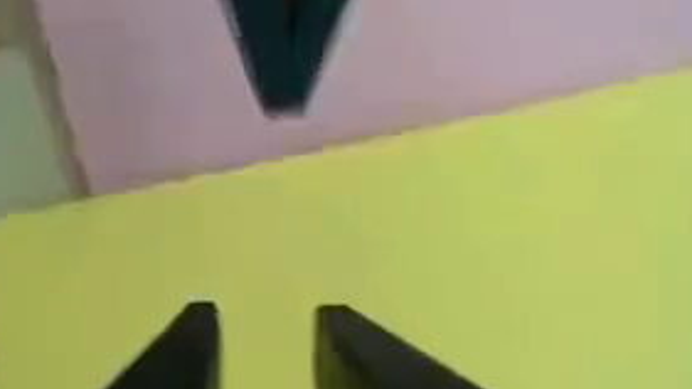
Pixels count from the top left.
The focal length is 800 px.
<question>Which is the closer of the two, the point at (363, 252) or the point at (38, 190)? Tell me briefly.</question>
<answer>Pretty sure it's the point at (38, 190).</answer>
<question>How far would I have to move to get from the point at (48, 180) to the point at (262, 215) in a straight line? No need to be exact. Tell me briefly.</question>
<answer>Best guess: 0.06 m.</answer>
<question>What's nearer the camera in this picture, the point at (262, 215) or the point at (48, 180)? Tell me briefly.</question>
<answer>Going with the point at (48, 180).</answer>
<question>is the point at (131, 33) further away than 0.4 m from cam</question>
<answer>Nope.</answer>
<question>Tell me how far into the scene the point at (136, 230) sits, measured from the camera. No need to be exact. Tell me briefly.</question>
<answer>It's 0.20 m away.</answer>
<question>what is distance between the point at (131, 33) and the point at (363, 252)
No need to be exact. Tell me briefly.</question>
<answer>Somewhere around 0.09 m.</answer>
<question>i need the depth for the point at (158, 153)
No need to be exact. Tell me briefly.</question>
<answer>Roughly 0.21 m.</answer>
<question>How far off is the point at (158, 153) from the point at (38, 190)? No need to be exact. Tell me briefly.</question>
<answer>I get 0.03 m.</answer>
